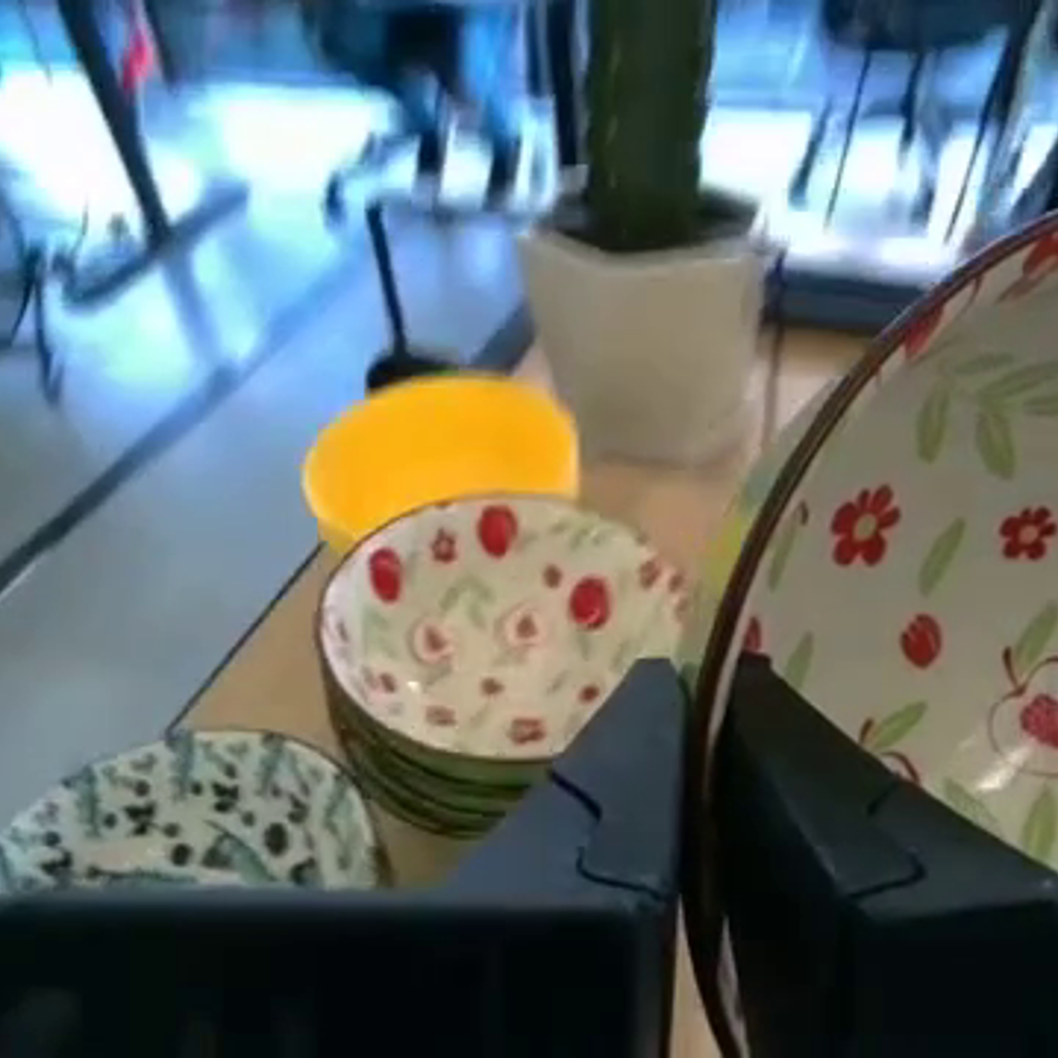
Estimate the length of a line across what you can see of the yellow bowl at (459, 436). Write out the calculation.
True size ~ 12.6 cm
Edge pixels: (305, 483), (571, 421)
Size in pixels = sqrt((571 - 305)**2 + (483 - 421)**2) = 273 px
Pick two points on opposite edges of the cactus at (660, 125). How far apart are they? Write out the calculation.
True size ~ 5.6 cm
Edge pixels: (590, 123), (701, 127)
Size in pixels = sqrt((701 - 590)**2 + (127 - 123)**2) = 111 px
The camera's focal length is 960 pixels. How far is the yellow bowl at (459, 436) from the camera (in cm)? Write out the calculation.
Distance = focal length * true size / size in pixels = 960 * 12.6 / 273 = 44.3 cm
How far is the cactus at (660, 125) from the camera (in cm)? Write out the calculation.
Distance = focal length * true size / size in pixels = 960 * 5.6 / 111 = 48.4 cm
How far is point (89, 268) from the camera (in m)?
2.79
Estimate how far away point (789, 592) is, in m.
0.13
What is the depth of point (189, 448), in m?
2.13
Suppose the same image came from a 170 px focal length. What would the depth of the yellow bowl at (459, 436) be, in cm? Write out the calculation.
Distance = focal length * true size / size in pixels = 170 * 12.6 / 273 = 7.8 cm
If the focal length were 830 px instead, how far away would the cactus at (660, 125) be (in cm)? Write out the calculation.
Distance = focal length * true size / size in pixels = 830 * 5.6 / 111 = 41.9 cm
